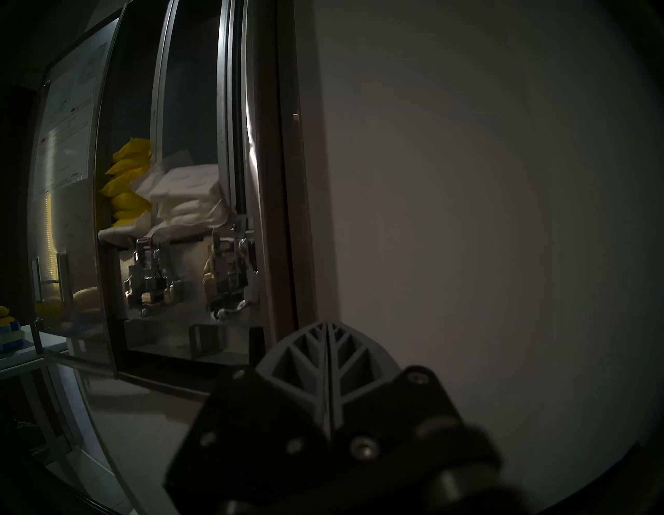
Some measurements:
[request] Estimate the distance that separates the surface at (417, 196) and the surface at (143, 229).
[reply] 328 mm
[request] depth from camera for the surface at (492, 145)
[reply] 228 mm
[request] What distance is the surface at (146, 217) from the camera at?
[reply] 301 mm
[request] Based on this photo, what's the distance between the surface at (146, 217) and the surface at (287, 79)?
[reply] 244 mm
[request] The surface at (185, 29) further away than the surface at (395, 148)? (Y/N)
[reply] Y
[request] In terms of depth, which comes first from the camera: the surface at (417, 196) or the surface at (143, 229)?
[reply] the surface at (417, 196)
